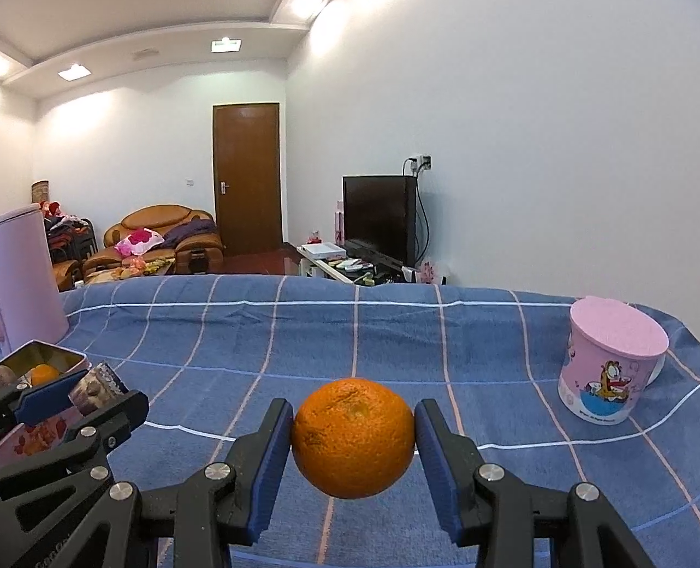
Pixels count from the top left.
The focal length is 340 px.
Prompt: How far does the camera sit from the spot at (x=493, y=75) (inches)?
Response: 41.7

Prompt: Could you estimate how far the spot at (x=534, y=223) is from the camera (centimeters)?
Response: 103.5

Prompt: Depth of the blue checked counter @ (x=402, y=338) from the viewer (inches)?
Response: 12.8

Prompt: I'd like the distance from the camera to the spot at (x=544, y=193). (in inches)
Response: 38.4

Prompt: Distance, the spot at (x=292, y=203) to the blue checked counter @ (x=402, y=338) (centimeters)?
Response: 386.1

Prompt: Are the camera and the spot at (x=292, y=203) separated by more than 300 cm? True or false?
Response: True.

